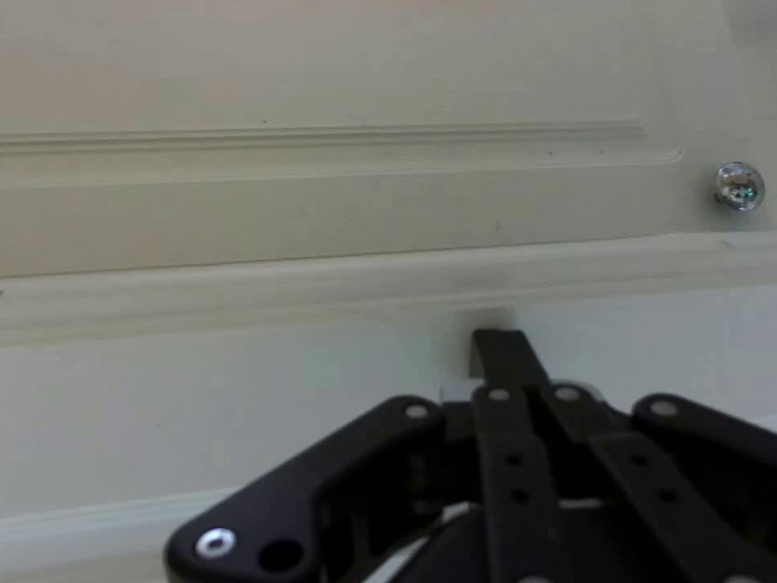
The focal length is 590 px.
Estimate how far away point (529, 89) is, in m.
0.36
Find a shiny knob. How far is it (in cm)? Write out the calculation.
Position in the image: (739, 185)
Endpoints: (715, 186), (764, 186)
Size in pixels = 764 - 715 = 49 px
True size ≈ 2.9 cm
Depth = focal length * true size / size in pixels = 590 * 2.9 / 49 = 34.9 cm
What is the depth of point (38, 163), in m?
0.29
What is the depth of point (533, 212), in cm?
34.1
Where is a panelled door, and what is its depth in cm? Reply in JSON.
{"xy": [278, 214], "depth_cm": 31.3}
